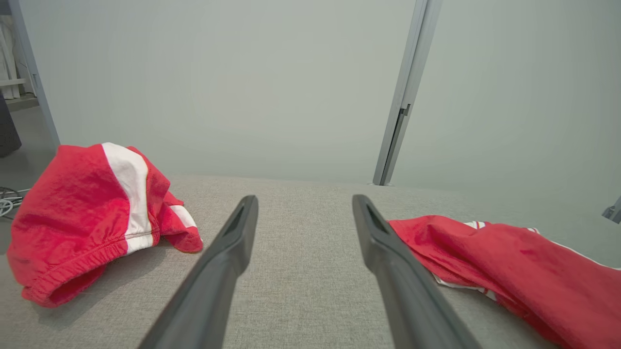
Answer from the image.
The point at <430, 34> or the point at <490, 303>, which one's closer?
point at <490, 303>

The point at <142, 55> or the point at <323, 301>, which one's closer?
point at <323, 301>

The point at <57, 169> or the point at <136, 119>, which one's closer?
point at <57, 169>

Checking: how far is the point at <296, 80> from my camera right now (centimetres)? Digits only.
63.7

